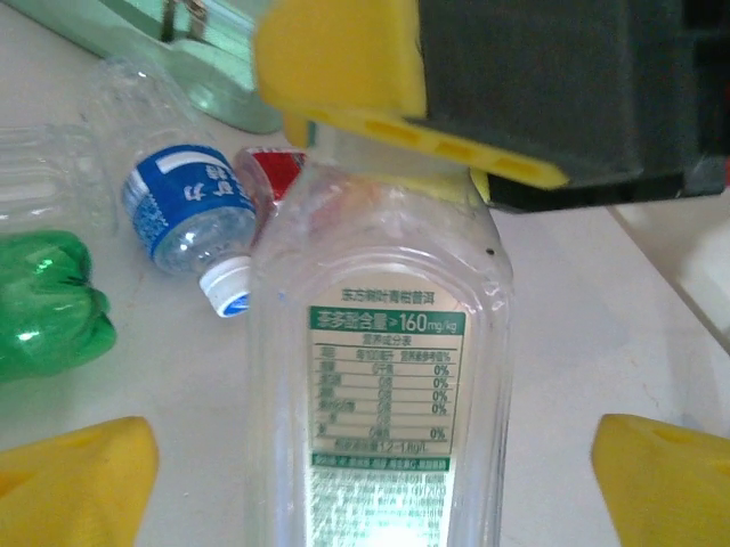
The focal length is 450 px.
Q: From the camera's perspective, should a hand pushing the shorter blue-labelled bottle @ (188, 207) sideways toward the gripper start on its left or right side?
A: left
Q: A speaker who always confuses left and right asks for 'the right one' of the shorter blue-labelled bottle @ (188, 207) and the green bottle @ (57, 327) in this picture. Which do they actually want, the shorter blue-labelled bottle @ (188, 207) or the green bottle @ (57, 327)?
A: the green bottle
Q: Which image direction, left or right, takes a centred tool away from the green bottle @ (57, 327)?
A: right
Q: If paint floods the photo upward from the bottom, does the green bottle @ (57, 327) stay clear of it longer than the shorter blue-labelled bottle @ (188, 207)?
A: no
